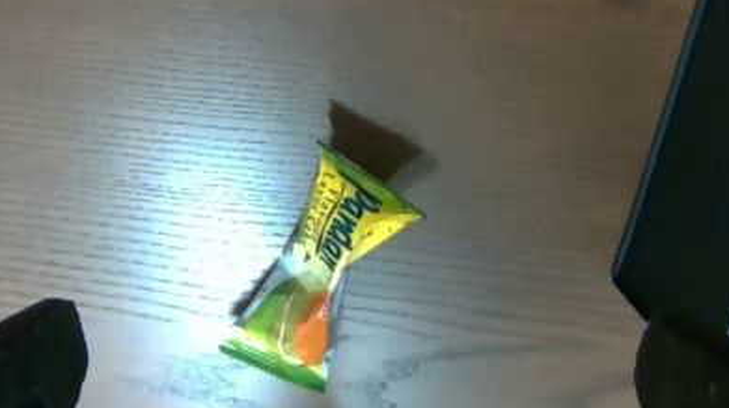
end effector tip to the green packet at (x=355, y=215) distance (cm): 17
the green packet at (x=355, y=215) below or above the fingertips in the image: above
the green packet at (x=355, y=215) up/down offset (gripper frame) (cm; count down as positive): 8
